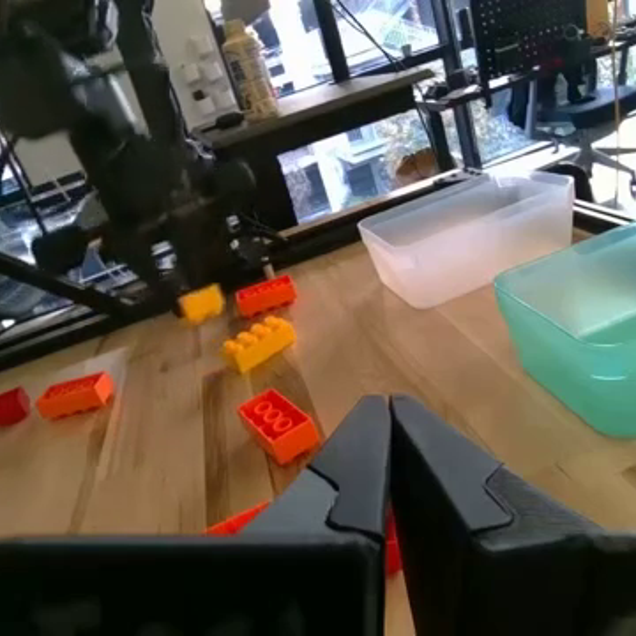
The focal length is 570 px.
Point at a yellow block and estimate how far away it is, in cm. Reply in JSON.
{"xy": [272, 334], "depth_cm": 53.7}
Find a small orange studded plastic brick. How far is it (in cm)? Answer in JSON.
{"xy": [80, 396], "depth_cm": 53.6}
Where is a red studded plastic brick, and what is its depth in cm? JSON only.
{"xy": [9, 408], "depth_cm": 56.2}
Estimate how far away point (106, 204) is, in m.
0.454
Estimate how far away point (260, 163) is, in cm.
108.7
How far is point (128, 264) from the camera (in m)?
0.462
